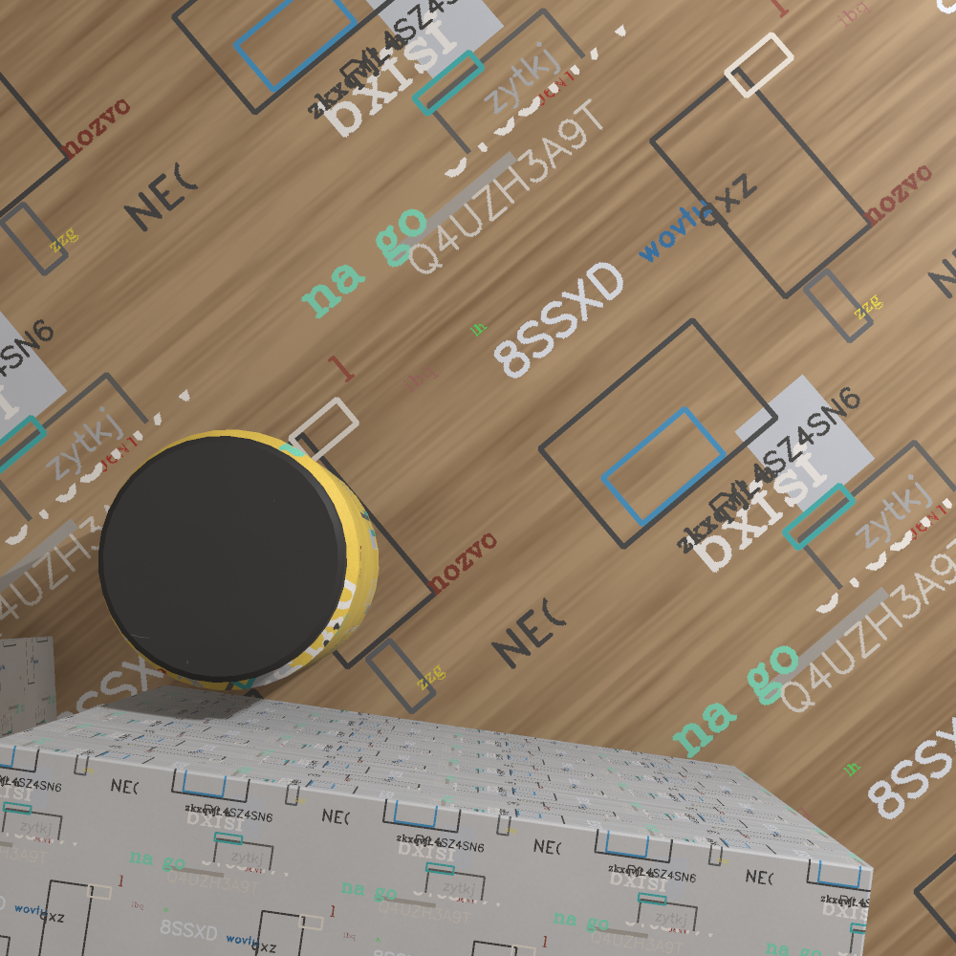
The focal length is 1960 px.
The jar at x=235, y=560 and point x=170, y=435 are 6.5 inches apart.
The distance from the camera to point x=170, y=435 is 30.5 inches.
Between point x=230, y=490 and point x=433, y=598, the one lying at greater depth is point x=433, y=598.
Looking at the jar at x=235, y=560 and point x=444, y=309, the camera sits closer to the jar at x=235, y=560.
